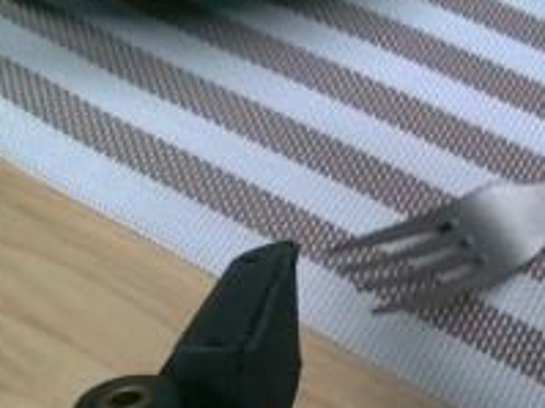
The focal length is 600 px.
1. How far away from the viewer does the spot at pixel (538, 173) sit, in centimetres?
Looks like 14.9 cm.
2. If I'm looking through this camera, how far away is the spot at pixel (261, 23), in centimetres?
Estimated at 18.7 cm.
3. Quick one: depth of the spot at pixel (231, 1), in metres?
Roughly 0.193 m from the viewpoint.
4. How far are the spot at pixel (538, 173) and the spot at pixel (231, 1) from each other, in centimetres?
Approximately 10.7 cm.
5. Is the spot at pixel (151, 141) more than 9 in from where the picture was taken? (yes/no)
no
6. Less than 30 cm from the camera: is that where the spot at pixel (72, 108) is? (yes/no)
yes
